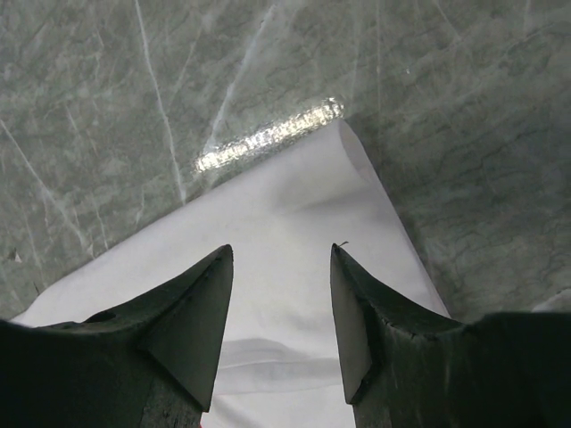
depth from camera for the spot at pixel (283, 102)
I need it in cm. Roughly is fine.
approximately 17 centimetres
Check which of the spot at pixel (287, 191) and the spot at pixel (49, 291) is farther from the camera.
the spot at pixel (49, 291)
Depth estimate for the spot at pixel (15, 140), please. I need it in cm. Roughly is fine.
approximately 25 centimetres
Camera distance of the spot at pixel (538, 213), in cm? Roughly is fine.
approximately 15 centimetres
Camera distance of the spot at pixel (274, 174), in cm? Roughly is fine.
approximately 17 centimetres
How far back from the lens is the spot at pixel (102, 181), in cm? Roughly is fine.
approximately 23 centimetres
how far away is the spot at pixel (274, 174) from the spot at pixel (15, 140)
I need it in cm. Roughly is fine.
approximately 21 centimetres
